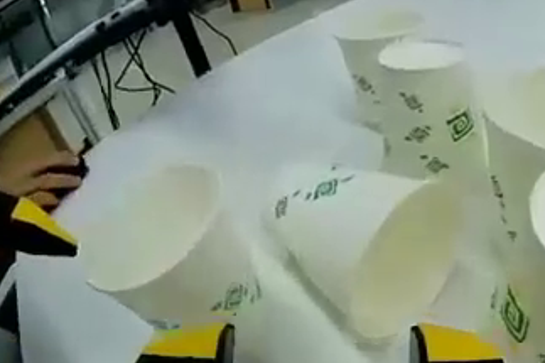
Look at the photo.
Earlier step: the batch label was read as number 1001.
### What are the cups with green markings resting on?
The cups are resting on a white tabletop.

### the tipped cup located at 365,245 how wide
To fit around the tipped cup located at 365,245, the fingers should spread 6.5 centimeters.

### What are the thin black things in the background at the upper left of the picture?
They are black cables.

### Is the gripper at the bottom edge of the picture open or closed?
The gripper is open.

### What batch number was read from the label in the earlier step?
The batch number was 1001.

